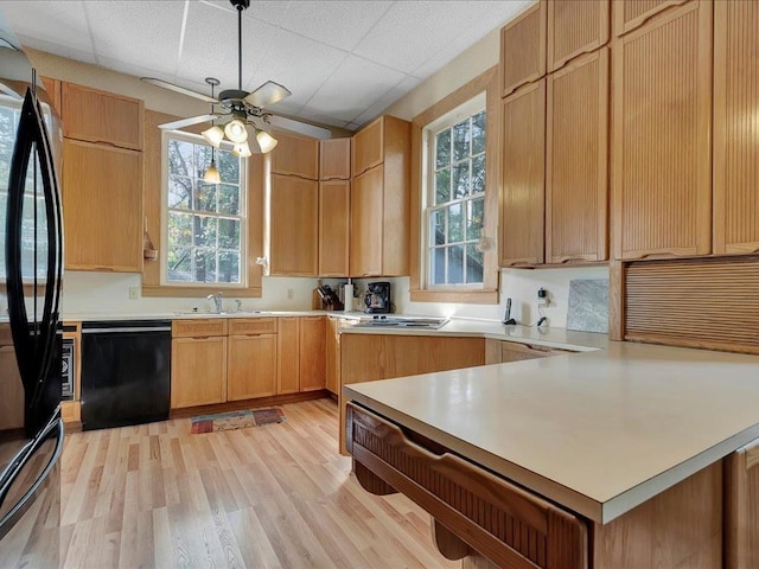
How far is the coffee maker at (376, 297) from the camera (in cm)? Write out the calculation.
Edge pixels: (377, 281), (377, 314)
True size ≈ 35.7 cm
Size in pixels = 314 − 281 = 33 px
Focal length ≈ 390 px
Distance from the camera = focal length × true size ÷ size in pixels = 390 × 35.7 ÷ 33 = 421.9 cm
